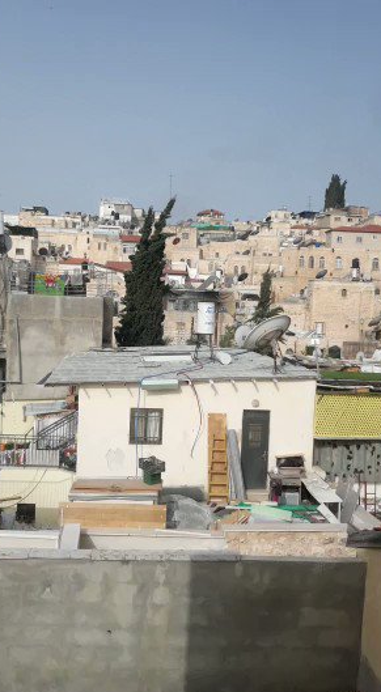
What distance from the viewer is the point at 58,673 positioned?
25.2 feet

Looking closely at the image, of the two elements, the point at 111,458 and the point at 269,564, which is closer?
the point at 269,564

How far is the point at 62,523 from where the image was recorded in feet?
31.6

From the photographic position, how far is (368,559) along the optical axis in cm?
779

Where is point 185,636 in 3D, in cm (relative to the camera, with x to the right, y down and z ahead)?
(-6, 328, 770)

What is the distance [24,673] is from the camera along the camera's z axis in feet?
25.1

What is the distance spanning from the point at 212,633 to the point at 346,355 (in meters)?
46.0

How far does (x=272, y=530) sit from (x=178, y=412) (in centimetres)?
597

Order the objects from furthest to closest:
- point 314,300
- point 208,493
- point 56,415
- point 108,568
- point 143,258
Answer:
point 314,300 → point 143,258 → point 56,415 → point 208,493 → point 108,568

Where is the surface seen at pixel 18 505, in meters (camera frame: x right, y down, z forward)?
(-3.89, 3.63, 15.43)

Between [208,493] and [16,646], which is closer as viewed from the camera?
[16,646]

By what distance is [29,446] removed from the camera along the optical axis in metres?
16.7

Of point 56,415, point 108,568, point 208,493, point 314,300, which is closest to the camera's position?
point 108,568

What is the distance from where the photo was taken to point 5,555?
296 inches

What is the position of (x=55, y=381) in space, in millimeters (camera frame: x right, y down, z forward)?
(-2668, 699, 13401)

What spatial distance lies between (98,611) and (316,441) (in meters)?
8.64

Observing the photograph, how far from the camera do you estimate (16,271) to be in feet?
84.9

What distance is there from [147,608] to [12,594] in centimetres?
151

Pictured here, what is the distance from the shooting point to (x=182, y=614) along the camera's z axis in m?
7.68

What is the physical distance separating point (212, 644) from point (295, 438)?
23.0 ft

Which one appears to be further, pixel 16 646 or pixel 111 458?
pixel 111 458

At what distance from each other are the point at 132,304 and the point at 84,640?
89.8 ft

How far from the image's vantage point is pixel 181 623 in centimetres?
769
